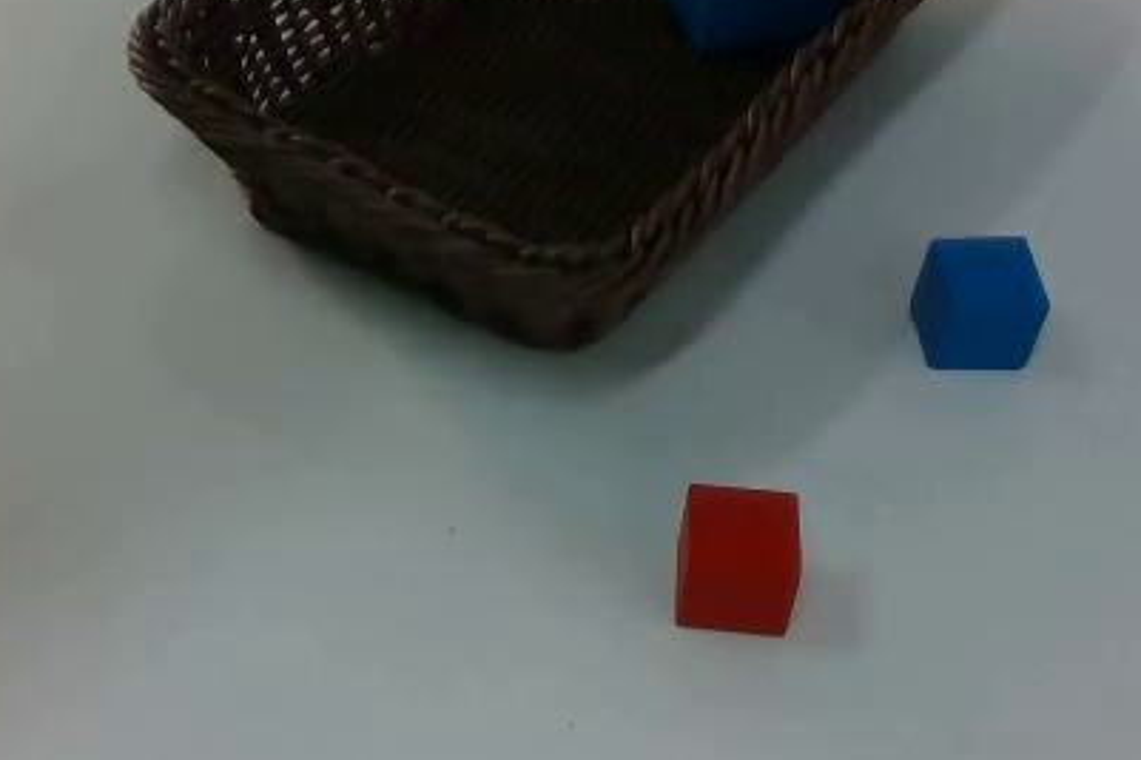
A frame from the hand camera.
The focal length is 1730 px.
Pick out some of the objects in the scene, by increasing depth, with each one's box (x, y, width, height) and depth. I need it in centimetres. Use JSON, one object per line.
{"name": "red cube", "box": [674, 484, 128, 151], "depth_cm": 45.5}
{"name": "blue cube", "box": [911, 236, 139, 134], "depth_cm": 51.3}

